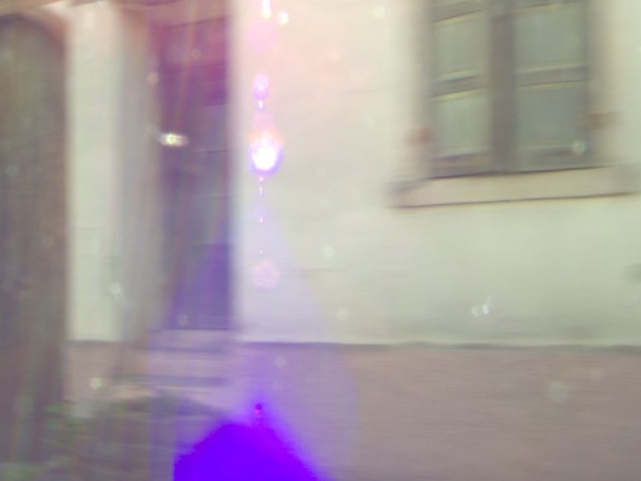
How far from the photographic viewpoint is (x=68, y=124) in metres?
6.56

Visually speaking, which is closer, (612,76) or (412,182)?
(612,76)

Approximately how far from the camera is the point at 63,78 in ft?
21.6

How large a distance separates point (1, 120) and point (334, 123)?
2921 mm

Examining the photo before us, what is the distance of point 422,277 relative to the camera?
17.2 ft

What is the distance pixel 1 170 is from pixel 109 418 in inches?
91.8

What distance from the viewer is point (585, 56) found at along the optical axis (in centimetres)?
490

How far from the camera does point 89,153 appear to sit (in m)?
6.14

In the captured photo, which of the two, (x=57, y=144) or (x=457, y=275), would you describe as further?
(x=57, y=144)

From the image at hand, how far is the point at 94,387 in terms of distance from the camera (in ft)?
19.7

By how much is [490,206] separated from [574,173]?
48cm

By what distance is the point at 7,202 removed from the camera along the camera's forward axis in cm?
674

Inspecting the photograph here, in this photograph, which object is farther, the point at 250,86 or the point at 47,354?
the point at 47,354

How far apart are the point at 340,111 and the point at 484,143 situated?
97 cm

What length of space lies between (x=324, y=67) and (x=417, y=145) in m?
0.78

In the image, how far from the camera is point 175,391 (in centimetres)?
566

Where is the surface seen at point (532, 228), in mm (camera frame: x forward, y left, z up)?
(5009, -1173, 57)

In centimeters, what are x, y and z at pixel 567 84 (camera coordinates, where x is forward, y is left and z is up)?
(490, -133, 81)

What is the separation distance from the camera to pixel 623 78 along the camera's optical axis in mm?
4868

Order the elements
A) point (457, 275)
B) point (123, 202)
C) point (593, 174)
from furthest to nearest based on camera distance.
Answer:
1. point (123, 202)
2. point (457, 275)
3. point (593, 174)

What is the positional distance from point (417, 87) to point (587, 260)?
1.37 m

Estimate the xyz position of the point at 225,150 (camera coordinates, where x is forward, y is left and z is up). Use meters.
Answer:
(6.51, 0.72, 0.64)

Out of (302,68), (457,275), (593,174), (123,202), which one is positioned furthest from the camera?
(123,202)
